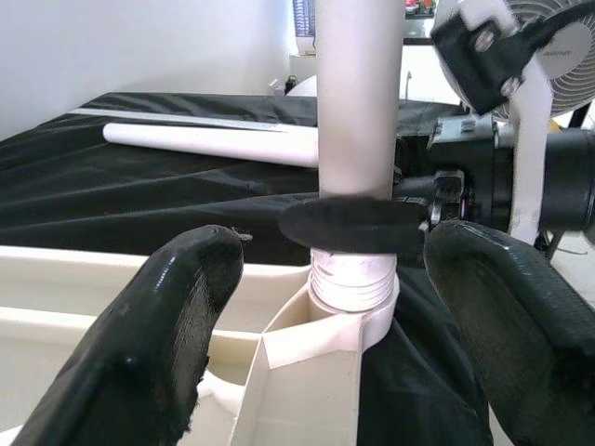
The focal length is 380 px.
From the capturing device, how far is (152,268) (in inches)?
2.77

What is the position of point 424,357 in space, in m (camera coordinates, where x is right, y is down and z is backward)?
(0.067, 0.075, -0.213)

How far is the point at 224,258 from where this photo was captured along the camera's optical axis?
8.7 centimetres

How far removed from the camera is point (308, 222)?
16.4 cm

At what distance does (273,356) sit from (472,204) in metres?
0.115

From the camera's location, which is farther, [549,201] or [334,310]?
[334,310]

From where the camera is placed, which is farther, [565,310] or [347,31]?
[347,31]

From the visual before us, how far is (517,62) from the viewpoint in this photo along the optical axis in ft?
0.430

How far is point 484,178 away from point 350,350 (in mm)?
104

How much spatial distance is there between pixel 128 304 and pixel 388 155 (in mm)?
120

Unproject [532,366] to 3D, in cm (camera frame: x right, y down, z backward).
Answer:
(3.7, 2.3, -6.1)

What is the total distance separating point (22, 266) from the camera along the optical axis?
226mm

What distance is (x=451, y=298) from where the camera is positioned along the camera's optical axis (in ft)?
0.296

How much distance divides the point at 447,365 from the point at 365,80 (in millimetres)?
159

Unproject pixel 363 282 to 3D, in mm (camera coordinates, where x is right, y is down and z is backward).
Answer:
(27, 28, -183)

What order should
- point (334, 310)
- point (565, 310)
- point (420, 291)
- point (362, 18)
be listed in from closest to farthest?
point (565, 310)
point (362, 18)
point (334, 310)
point (420, 291)

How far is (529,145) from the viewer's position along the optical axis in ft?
0.460

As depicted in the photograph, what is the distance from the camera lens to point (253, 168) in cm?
36.9

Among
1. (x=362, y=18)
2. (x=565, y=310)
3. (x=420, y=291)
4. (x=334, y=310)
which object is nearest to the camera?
(x=565, y=310)

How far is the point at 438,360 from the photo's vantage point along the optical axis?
20.9 centimetres

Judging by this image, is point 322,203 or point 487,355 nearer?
point 487,355

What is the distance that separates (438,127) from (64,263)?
0.742 ft

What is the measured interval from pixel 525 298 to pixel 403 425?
0.148 meters
